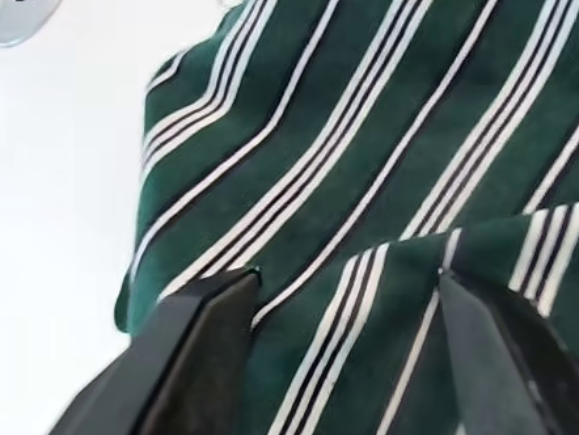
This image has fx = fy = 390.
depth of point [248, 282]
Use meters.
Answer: around 0.092 m
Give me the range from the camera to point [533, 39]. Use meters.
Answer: around 0.102 m
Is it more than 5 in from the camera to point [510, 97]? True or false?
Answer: false
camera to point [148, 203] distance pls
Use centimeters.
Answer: around 12.3 cm
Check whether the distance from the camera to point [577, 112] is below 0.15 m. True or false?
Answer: true
